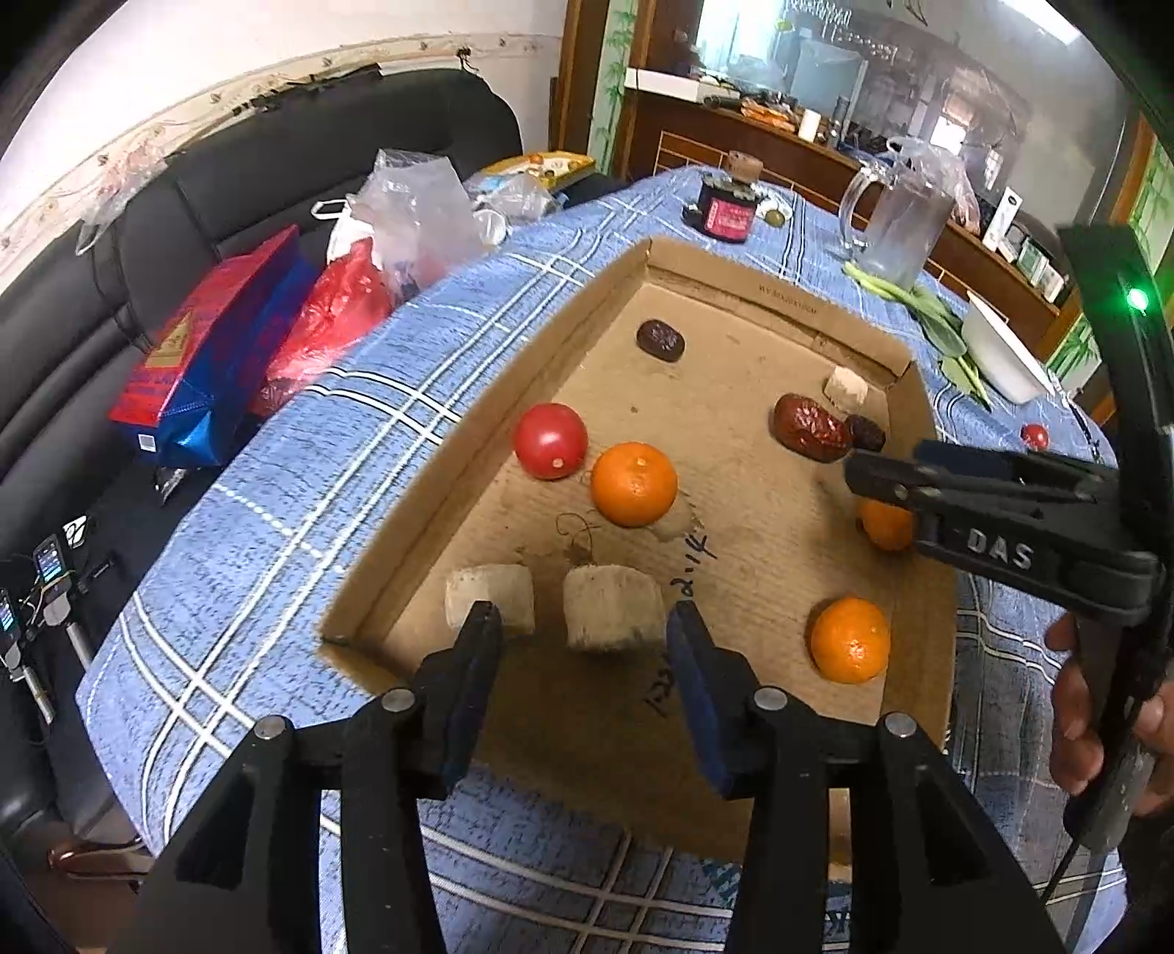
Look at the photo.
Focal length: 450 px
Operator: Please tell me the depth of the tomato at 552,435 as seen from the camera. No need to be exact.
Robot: 7 in.
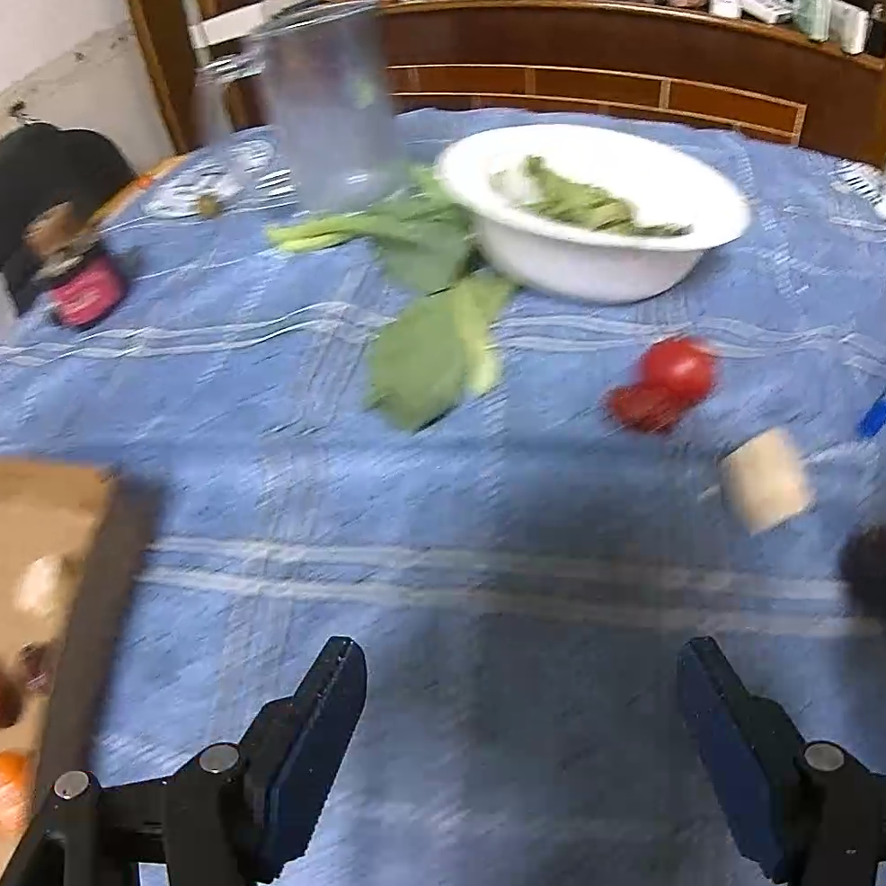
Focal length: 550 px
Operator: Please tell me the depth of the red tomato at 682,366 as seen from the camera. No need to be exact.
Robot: 8 in.
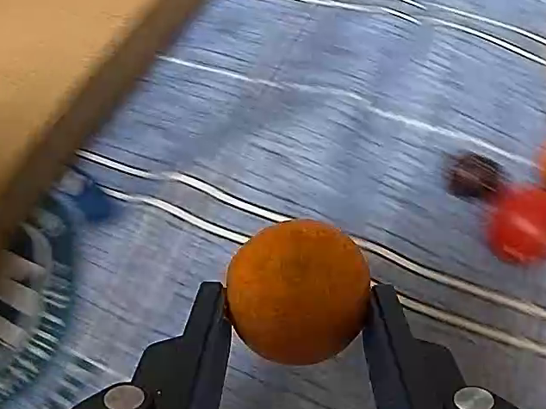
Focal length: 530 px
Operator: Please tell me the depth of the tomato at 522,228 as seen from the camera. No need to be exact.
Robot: 7 in.
